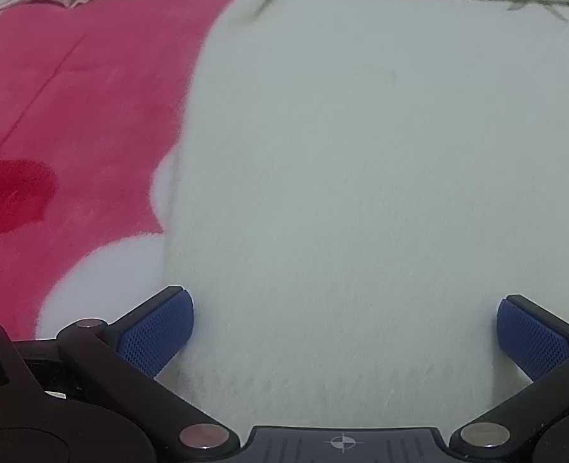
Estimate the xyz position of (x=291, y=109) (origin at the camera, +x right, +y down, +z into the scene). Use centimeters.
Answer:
(0.3, -5.6, 21.5)

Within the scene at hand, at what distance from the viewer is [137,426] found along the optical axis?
2.78 inches

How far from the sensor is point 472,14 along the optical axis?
0.894ft

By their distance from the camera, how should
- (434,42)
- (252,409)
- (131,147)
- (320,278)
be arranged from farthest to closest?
(434,42) → (131,147) → (320,278) → (252,409)

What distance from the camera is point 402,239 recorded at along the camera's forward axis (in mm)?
167

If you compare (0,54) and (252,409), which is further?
(0,54)

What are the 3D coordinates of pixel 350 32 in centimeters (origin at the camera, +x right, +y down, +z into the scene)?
(3.7, -11.6, 26.0)

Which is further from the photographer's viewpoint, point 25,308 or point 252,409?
point 25,308

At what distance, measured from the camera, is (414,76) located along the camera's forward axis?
228 mm

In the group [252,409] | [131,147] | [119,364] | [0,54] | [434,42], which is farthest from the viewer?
[0,54]

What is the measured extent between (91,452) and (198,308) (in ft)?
0.32

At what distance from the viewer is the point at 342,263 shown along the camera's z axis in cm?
16.2

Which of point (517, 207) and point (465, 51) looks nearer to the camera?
point (517, 207)

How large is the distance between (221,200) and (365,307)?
0.225 ft

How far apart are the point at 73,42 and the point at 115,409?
0.29 metres

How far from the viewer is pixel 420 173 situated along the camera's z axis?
7.34 inches

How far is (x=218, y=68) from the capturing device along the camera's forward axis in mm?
235

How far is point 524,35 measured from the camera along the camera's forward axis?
10.02 inches

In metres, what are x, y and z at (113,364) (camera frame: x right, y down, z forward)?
(-0.033, 0.026, 0.085)

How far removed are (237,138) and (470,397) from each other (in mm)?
138

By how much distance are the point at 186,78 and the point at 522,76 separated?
0.18m

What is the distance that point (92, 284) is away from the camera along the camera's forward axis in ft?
0.56

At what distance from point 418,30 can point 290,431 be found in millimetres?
255
